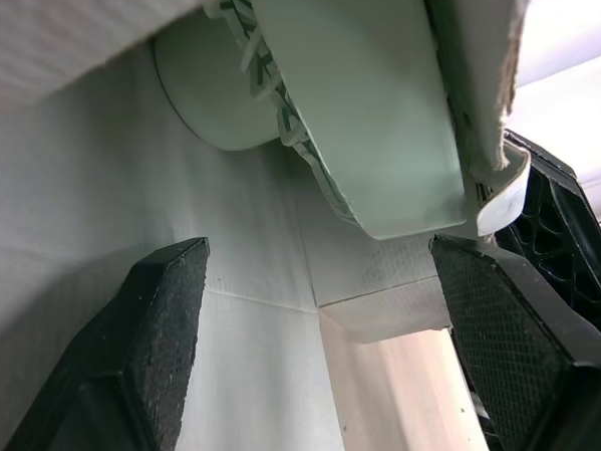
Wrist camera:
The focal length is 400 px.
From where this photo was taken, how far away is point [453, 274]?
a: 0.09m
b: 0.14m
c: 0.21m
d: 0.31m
a
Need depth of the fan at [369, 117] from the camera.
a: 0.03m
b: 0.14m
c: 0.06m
c
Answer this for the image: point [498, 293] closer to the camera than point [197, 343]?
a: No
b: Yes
b
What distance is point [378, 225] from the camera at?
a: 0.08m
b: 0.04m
a
